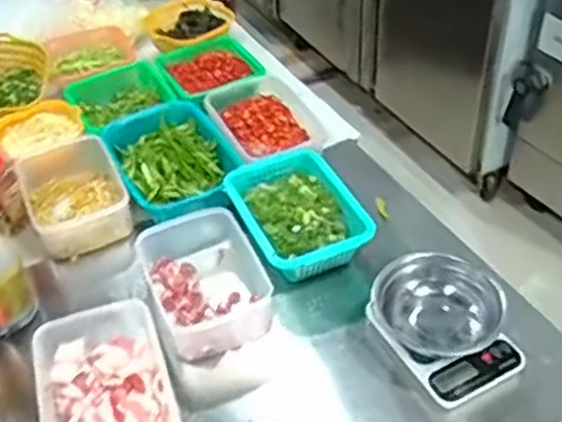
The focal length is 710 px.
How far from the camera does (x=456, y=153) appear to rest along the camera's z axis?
7.026 feet

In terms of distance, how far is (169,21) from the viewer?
1.459m

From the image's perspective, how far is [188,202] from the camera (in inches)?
42.91

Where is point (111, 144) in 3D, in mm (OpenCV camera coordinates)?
(-280, -109, 1170)

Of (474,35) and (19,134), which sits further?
(474,35)

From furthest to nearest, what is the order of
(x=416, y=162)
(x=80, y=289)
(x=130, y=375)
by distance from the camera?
(x=416, y=162)
(x=80, y=289)
(x=130, y=375)

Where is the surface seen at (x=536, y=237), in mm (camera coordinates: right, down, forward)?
(742, 77, 2086)

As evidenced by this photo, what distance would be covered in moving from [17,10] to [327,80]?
4.378ft

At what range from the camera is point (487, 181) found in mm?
2132

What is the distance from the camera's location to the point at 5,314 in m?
0.946

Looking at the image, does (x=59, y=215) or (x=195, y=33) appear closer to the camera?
(x=59, y=215)

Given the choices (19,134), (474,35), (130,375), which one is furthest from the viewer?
(474,35)

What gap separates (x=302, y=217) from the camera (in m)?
1.028

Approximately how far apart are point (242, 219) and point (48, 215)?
32.7 cm

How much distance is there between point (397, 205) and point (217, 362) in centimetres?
37.0

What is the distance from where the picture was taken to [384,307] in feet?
2.926

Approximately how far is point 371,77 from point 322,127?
4.039ft

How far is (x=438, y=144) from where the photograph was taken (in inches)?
86.68

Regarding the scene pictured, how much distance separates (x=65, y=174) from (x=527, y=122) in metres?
1.263

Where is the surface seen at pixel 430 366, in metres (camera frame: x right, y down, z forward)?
(0.183, 0.190, 0.877)

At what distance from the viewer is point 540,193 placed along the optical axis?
2014 mm

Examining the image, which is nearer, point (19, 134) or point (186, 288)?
point (186, 288)

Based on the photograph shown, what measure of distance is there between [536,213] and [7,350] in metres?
1.587
